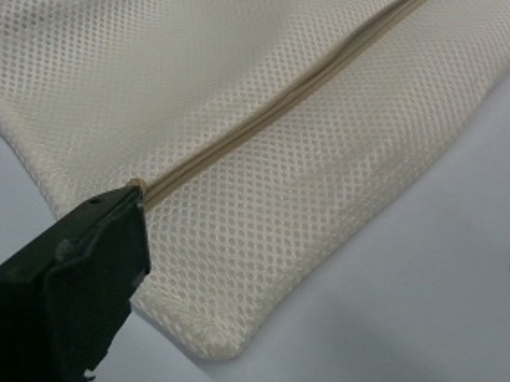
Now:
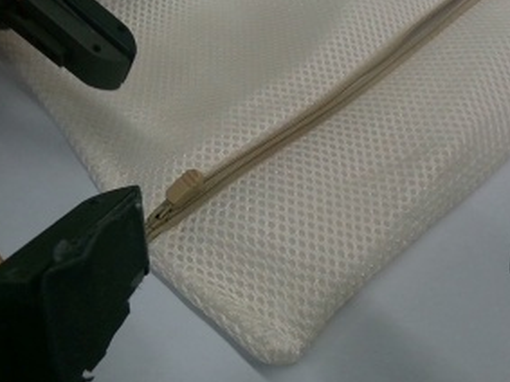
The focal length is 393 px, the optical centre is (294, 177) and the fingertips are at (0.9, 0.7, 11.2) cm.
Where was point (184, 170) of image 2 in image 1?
[129, 180]
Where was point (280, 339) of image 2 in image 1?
[218, 335]
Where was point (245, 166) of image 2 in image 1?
[190, 173]
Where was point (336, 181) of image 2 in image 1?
[275, 182]
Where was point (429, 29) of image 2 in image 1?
[368, 36]
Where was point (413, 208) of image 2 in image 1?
[349, 204]
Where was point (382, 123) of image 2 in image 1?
[321, 126]
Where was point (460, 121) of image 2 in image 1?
[393, 120]
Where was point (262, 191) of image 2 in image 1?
[203, 196]
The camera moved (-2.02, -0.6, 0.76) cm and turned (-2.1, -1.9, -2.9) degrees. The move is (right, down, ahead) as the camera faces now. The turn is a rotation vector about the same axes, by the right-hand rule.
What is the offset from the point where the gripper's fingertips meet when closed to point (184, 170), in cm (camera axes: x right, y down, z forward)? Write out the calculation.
In image 1: (129, 180)
Lens distortion: small
Without the rotation = (129, 180) rotated by (2.1, 1.9, 2.9) degrees = (144, 158)
Shift in x = 144 − 184 = -40 px
Pixels from centre = 144 − 294 = -150 px
Depth = (focal length × move right − pixels from centre × move ahead) ÷ shift = (393 × (-2.02) − (-150) × 0.76) ÷ (-40) = (-793.86 − (-114)) ÷ (-40) = -679.86 ÷ (-40) = 17.0 cm
Right of the camera = (x − centre x) × depth ÷ focal length = (184 − 294) × 17.0 ÷ 393 = -4.8 cm
Down from the camera = (y − centre y) × depth ÷ focal length = (170 − 177) × 17.0 ÷ 393 = -0.3 cm
From the fingertips = (right, down, depth) − fingertips = (-4.8, -0.3, 17.0) − (0.9, 0.7, 11.2) = (-5.7, -1.0, 5.8) cm
Between the fingers? no
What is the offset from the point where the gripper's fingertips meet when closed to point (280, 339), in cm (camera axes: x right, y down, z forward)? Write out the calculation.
In image 1: (218, 335)
Lens distortion: small
Without the rotation = (218, 335) rotated by (2.1, 1.9, 2.9) degrees = (225, 314)
Shift in x = 225 − 280 = -55 px
Pixels from centre = 225 − 294 = -69 px
Depth = (focal length × move right − pixels from centre × move ahead) ÷ shift = (393 × (-2.02) − (-69) × 0.76) ÷ (-55) = (-793.86 − (-52.44)) ÷ (-55) = -741.42 ÷ (-55) = 13.5 cm
Right of the camera = (x − centre x) × depth ÷ focal length = (280 − 294) × 13.5 ÷ 393 = -0.5 cm
Down from the camera = (y − centre y) × depth ÷ focal length = (339 − 177) × 13.5 ÷ 393 = 5.6 cm
From the fingertips = (right, down, depth) − fingertips = (-0.5, 5.6, 13.5) − (0.9, 0.7, 11.2) = (-1.4, 4.9, 2.3) cm
Between the fingers? no
